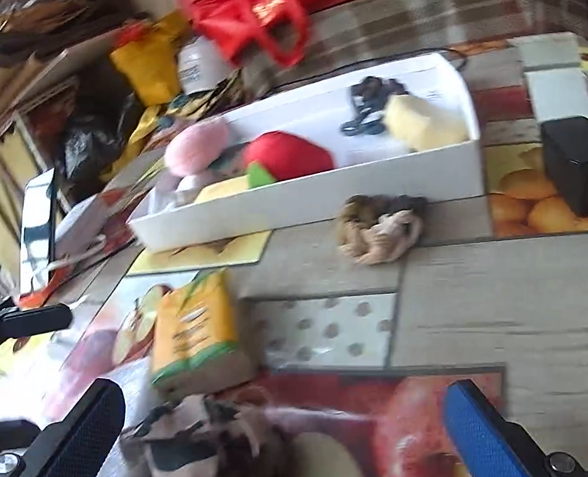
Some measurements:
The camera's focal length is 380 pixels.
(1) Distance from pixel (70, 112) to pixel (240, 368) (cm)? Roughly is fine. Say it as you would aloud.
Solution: one hundred twenty-eight centimetres
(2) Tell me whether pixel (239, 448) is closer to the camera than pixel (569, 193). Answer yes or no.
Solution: yes
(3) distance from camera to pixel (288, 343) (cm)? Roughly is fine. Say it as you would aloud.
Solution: twenty centimetres
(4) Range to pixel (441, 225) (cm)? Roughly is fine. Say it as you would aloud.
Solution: twenty-two centimetres
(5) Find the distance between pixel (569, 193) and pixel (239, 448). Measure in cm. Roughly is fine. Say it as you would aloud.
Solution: twenty-two centimetres
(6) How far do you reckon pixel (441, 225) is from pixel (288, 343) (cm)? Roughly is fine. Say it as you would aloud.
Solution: twelve centimetres
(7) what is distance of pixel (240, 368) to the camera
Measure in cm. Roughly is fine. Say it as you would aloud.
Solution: eighteen centimetres
